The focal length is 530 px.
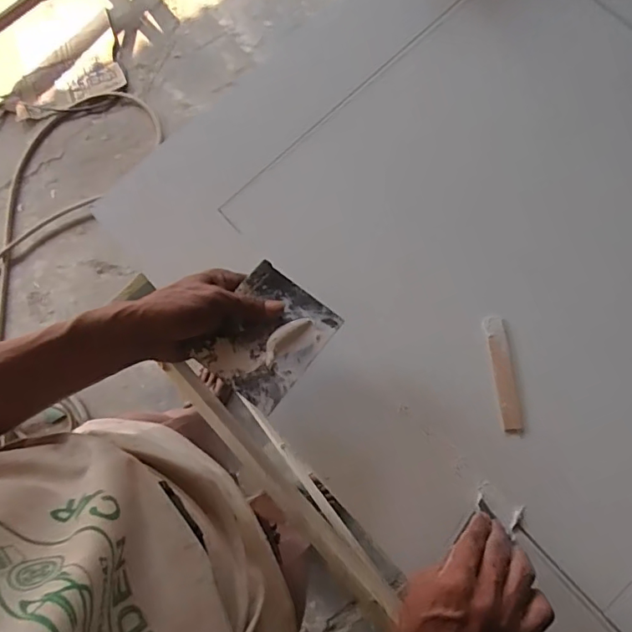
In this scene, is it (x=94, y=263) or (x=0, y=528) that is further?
(x=94, y=263)

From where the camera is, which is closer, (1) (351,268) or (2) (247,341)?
(2) (247,341)

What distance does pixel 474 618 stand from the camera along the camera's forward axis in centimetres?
39.6

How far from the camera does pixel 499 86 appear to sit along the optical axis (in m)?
0.592

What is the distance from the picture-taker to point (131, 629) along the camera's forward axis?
32.9 centimetres

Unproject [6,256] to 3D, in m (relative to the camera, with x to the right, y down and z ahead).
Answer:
(-0.878, -0.169, 1.492)

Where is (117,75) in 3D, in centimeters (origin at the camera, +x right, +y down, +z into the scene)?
(-60.5, -73.3, 160.4)

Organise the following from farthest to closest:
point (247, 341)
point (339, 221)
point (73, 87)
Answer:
point (73, 87) → point (339, 221) → point (247, 341)

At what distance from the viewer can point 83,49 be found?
1.649 metres

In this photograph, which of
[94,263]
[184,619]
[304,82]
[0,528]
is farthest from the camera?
[94,263]

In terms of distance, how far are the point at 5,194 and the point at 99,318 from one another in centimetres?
139.9

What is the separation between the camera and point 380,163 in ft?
2.092

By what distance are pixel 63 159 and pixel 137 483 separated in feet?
4.743

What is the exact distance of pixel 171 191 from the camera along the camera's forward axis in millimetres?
657

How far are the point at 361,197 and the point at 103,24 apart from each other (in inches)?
57.15

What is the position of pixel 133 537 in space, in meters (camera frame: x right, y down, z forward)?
(-0.128, 0.155, 0.368)

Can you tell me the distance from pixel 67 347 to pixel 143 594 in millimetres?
202

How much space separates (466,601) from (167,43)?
1.712 meters

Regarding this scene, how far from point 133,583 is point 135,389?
3.651ft

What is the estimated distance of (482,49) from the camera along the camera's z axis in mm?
596

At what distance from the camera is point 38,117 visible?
5.255 ft

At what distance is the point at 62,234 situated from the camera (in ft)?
4.875

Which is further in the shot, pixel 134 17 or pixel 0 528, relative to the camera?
pixel 134 17
